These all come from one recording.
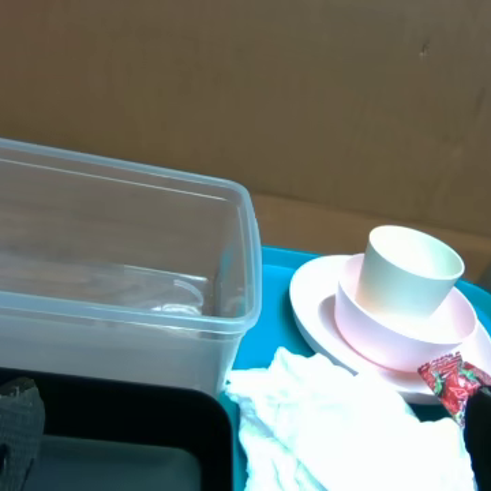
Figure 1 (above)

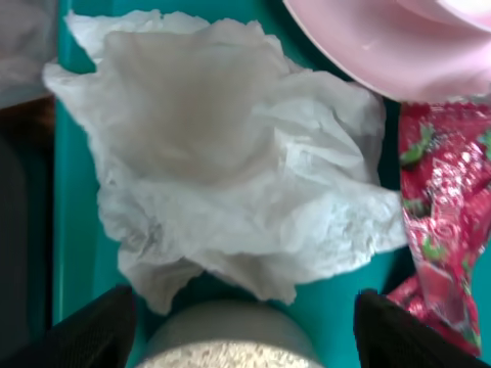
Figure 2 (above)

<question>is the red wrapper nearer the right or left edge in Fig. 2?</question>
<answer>right</answer>
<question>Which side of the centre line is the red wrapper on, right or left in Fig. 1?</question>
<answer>right</answer>
